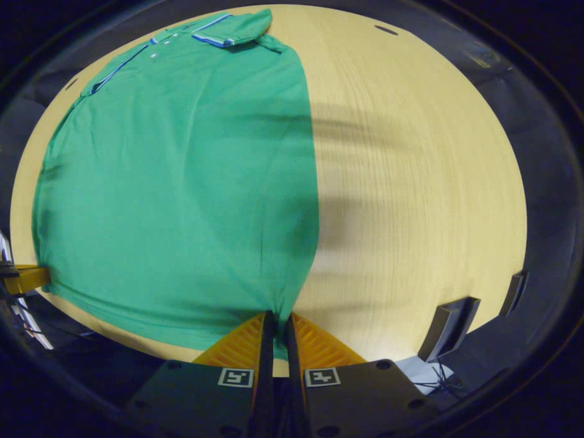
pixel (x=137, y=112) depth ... 12.6 centimetres
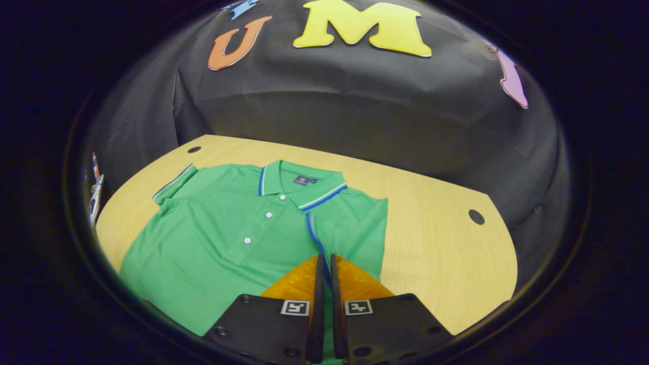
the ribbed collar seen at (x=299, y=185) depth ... 30.5 centimetres
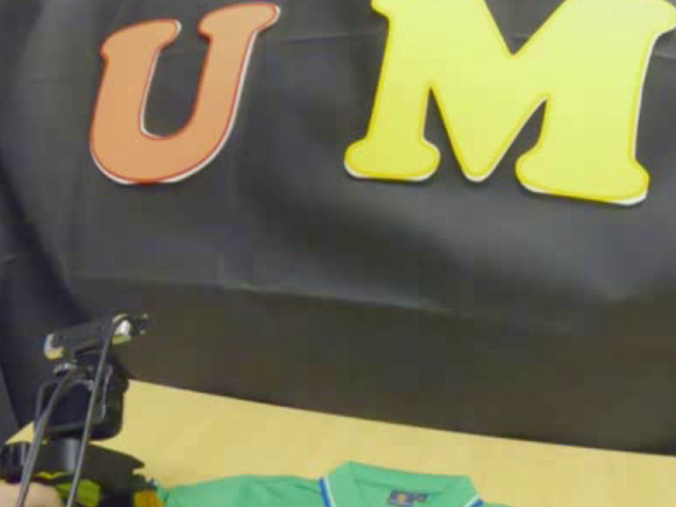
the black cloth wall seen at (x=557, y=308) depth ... 60.9 centimetres
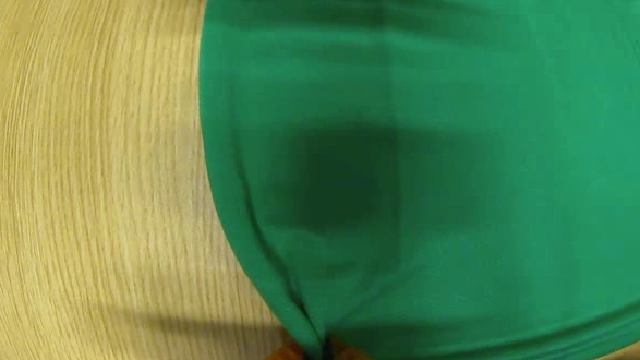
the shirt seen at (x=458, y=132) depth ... 13.1 centimetres
